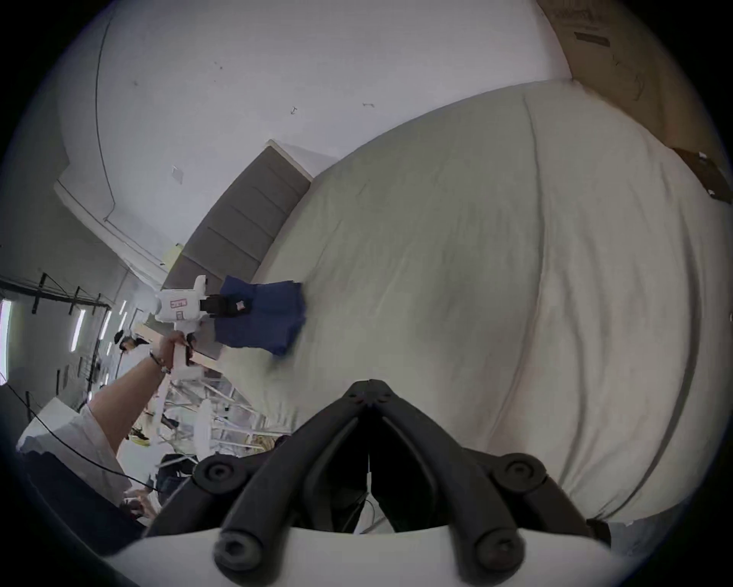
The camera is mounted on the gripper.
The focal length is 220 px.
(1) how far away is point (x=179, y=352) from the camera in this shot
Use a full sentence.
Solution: In camera coordinates, point (x=179, y=352) has a depth of 14.4 inches.
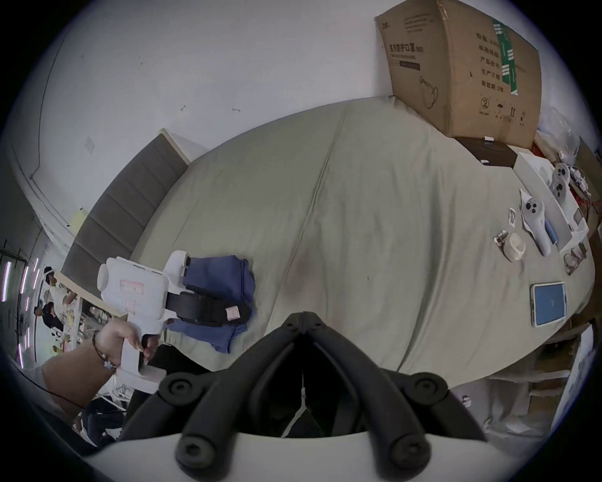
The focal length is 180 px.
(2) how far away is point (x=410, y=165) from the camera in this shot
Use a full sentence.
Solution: In camera coordinates, point (x=410, y=165) has a depth of 13.6 inches.
